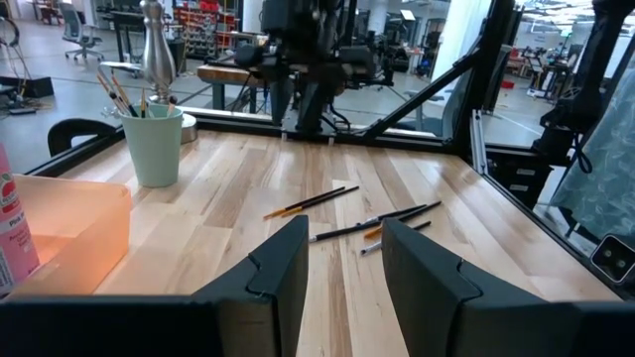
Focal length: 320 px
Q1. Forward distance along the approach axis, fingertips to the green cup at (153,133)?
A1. 33.4 cm

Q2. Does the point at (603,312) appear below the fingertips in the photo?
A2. Yes

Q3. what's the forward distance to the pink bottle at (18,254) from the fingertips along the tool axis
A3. 12.7 cm

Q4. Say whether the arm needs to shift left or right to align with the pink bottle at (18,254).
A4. Left

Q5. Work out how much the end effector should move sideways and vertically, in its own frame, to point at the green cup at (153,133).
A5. Left 23.7 cm and down 3.0 cm

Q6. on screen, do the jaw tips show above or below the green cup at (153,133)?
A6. Below

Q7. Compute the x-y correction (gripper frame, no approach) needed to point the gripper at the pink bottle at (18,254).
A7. Left 25.6 cm and down 8.8 cm

